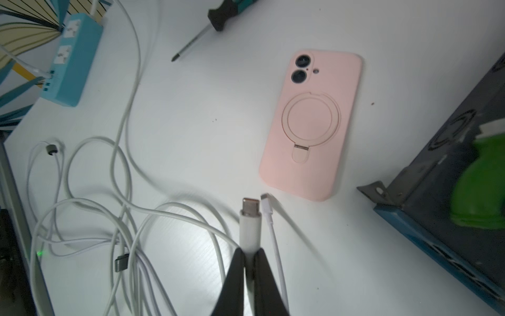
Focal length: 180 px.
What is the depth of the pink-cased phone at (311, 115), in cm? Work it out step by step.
Physical span ~ 15.4 cm
Edges: (292, 193), (327, 51)
Span in the image = sqrt((327 - 292)**2 + (193 - 51)**2) = 146 px
Depth = focal length * physical span / span in the image = 180 * 15.4 / 146 = 19.0 cm
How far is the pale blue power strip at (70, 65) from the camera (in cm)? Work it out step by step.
Physical span ~ 16.2 cm
Edges: (57, 103), (89, 16)
Span in the image = sqrt((89 - 57)**2 + (103 - 16)**2) = 93 px
Depth = focal length * physical span / span in the image = 180 * 16.2 / 93 = 31.4 cm
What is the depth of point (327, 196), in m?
0.17
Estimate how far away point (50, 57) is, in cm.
39.9
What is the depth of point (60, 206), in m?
0.29
